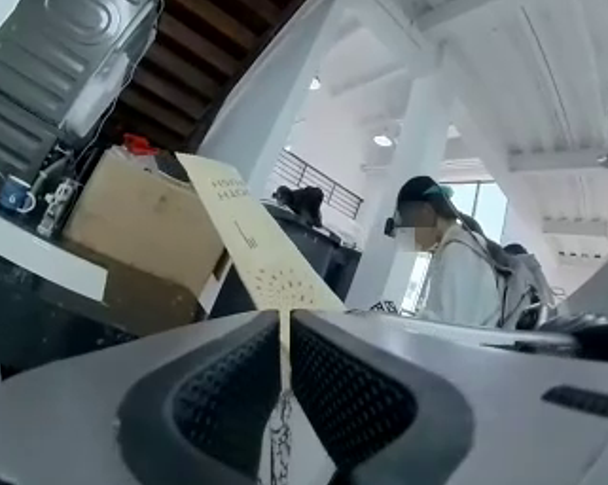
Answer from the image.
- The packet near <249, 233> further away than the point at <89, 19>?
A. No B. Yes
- A
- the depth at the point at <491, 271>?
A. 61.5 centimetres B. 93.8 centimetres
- A
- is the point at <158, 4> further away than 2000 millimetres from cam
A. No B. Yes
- A
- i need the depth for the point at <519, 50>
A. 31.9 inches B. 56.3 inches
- B
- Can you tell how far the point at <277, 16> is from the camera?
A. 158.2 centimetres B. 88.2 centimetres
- A
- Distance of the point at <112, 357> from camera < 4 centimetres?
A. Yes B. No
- B
